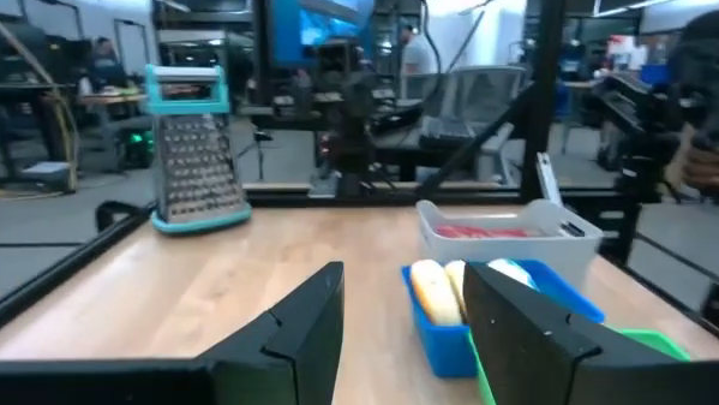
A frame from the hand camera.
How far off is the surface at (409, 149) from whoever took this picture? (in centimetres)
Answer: ~101.3 centimetres
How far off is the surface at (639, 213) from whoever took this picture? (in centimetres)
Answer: ~79.4 centimetres
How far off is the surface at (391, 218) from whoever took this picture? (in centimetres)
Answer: ~71.7 centimetres
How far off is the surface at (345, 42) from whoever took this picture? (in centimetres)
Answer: ~57.6 centimetres
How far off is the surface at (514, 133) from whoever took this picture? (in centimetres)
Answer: ~80.5 centimetres
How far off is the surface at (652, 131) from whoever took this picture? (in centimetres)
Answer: ~73.6 centimetres
